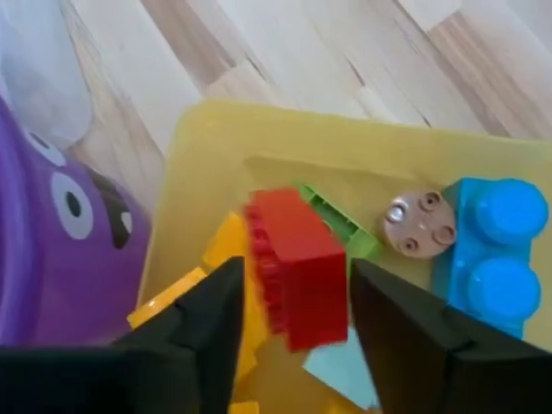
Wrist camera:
The blue brick at (491, 253) is at a depth of 6.3in.
Measured from the camera, the closer of the red brick at (297, 267) and point (137, 125) is the red brick at (297, 267).
Point (15, 298) lies at roughly 4.1in from the camera.
The z-distance from the camera to point (299, 32) is 9.5in.
Weighing point (524, 304) against point (317, 20) for camera distance, the nearer is point (524, 304).
From the viewpoint of this photo, point (27, 85) is 10.9in away.
Measured point to point, point (457, 99) and the red brick at (297, 267) are 7.0in apart.
